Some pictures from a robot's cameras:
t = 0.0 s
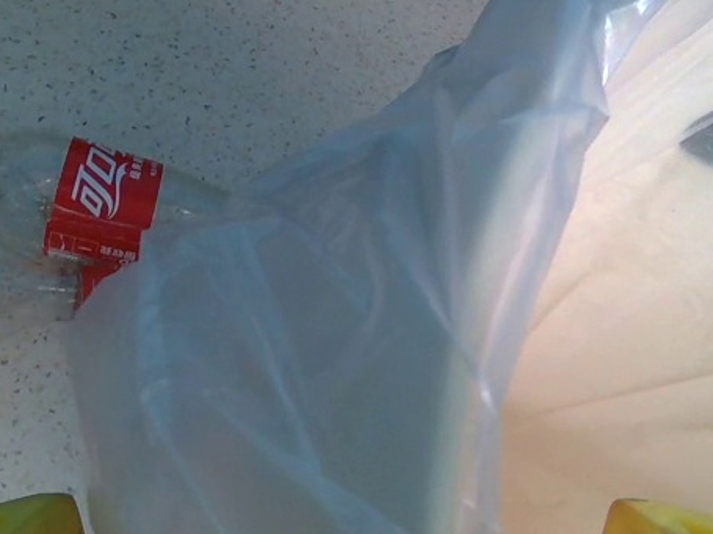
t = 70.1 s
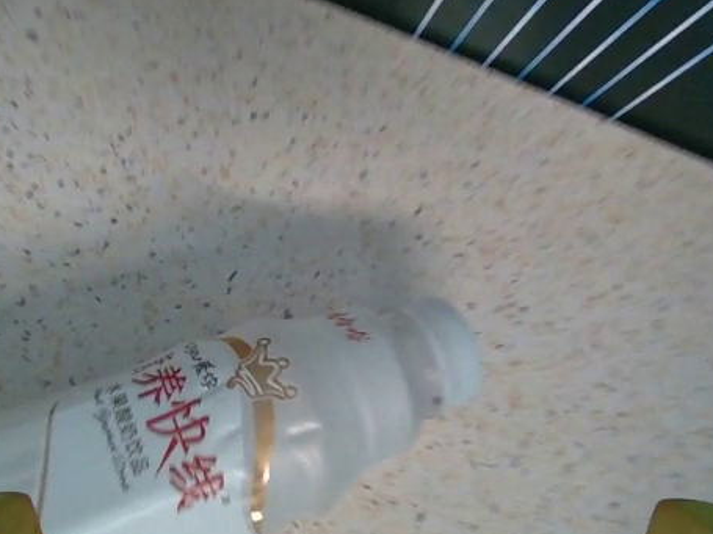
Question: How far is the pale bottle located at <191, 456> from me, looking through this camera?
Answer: 0.155 meters.

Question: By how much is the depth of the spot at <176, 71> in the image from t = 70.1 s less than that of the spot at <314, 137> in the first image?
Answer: 0.189 meters.

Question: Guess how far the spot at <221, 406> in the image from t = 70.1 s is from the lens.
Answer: 0.161 meters.

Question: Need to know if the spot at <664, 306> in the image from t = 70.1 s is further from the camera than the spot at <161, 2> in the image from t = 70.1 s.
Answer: Yes.

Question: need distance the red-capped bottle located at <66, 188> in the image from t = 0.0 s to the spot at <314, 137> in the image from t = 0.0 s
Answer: 0.195 meters.

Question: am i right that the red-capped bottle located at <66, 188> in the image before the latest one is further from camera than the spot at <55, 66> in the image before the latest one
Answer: No.

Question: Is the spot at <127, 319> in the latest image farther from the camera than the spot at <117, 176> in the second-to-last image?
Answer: No.

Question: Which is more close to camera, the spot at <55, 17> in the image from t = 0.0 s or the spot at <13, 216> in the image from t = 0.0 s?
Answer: The spot at <13, 216> in the image from t = 0.0 s.

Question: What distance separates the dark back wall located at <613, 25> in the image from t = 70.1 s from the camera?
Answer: 0.262 meters.

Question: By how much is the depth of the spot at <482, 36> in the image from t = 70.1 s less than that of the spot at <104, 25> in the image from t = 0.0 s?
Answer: 0.103 meters.

